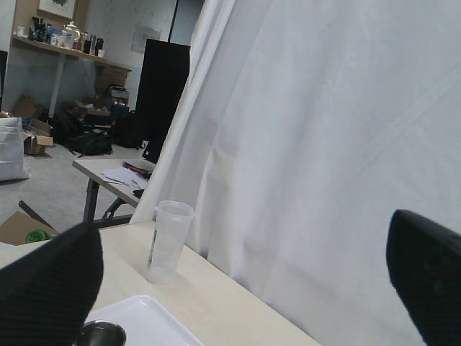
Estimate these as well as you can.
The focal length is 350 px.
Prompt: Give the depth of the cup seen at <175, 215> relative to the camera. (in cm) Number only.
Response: 78.5

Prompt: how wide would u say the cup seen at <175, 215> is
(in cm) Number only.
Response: 7.0

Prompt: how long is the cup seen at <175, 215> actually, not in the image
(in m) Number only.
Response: 0.186

